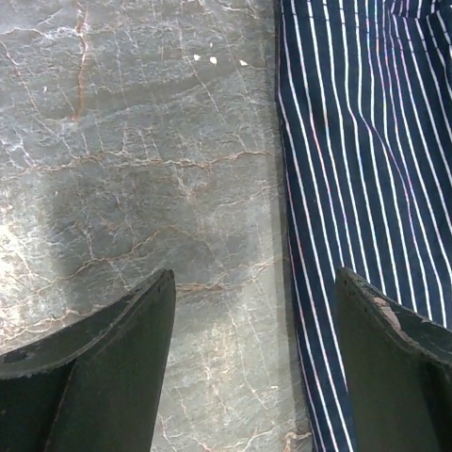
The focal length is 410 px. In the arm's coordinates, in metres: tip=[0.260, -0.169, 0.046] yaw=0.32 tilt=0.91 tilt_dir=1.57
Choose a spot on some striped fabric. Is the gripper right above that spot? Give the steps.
Striped fabric: pixel (380, 56)
Spot straight below the gripper: (223, 266)
Error right in the image ≈ 0.069 m
Error up in the image ≈ 0.095 m
Image right, in the arm's axes = (cos(yaw), sin(yaw)) = (cos(0.32), sin(0.32)) = (0.949, 0.315)
Image up, in the arm's axes = (-sin(yaw), cos(yaw)) = (-0.315, 0.949)
Move = error right × image right + error up × image up = 0.069 × (0.949, 0.315) + 0.095 × (-0.315, 0.949) = (0.036, 0.112) m
Target = tip + move = (0.260, -0.169) + (0.036, 0.112) = (0.296, -0.057) m
Distance to move = √(0.036² + 0.112²) = 0.118 m
Lined up (within 0.02 m)? 0.118 ≥ 0.02, so no
